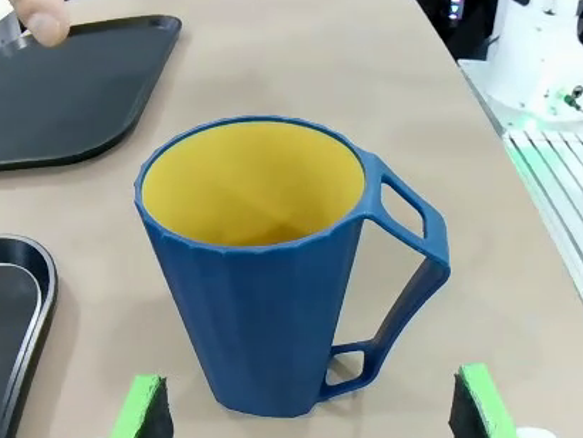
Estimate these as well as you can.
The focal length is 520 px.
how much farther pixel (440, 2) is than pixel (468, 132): 2050 millimeters.
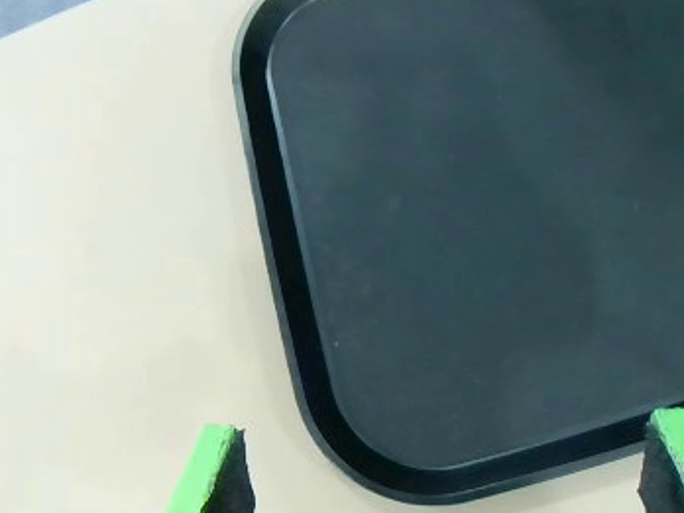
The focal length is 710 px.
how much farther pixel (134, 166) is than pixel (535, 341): 56 millimeters.
